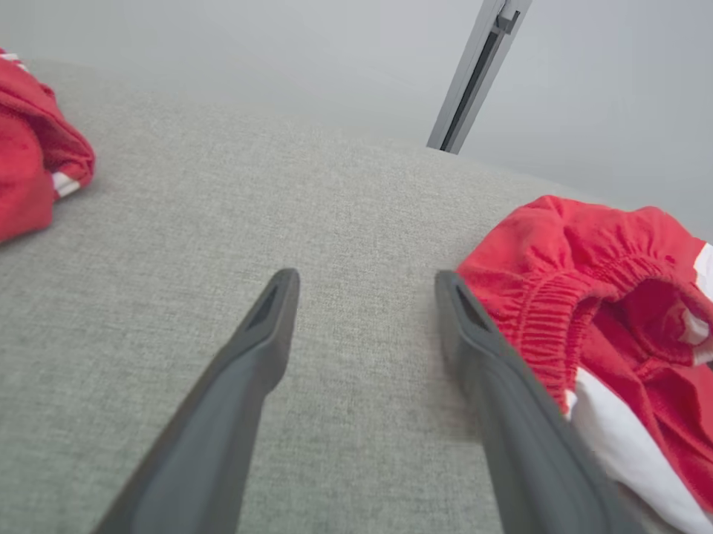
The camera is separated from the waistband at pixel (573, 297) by 14.9 cm.
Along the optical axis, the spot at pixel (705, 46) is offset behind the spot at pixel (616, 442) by 41.5 cm.
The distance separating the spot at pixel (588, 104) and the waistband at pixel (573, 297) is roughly 67.5 cm.
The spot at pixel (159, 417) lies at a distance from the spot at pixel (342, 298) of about 9.1 cm.
